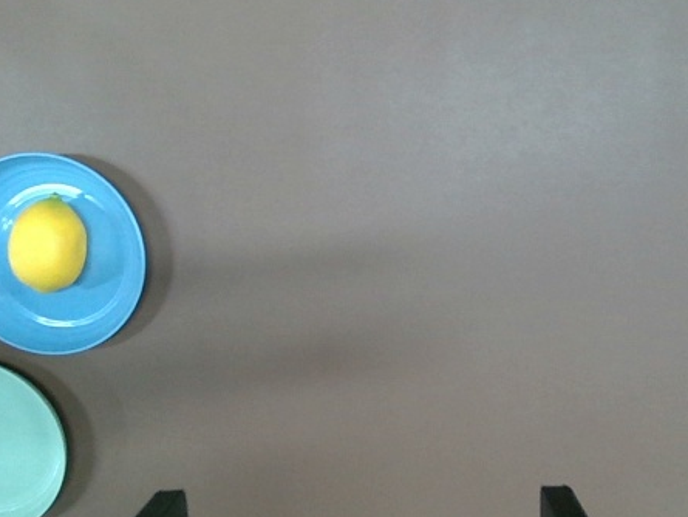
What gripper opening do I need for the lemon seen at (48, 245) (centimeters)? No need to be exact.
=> About 7 cm.
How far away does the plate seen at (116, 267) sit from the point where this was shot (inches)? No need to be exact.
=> About 23 in.
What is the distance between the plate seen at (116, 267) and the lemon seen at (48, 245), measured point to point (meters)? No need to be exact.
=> About 0.07 m.
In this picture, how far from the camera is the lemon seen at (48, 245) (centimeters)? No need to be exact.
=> About 54 cm.
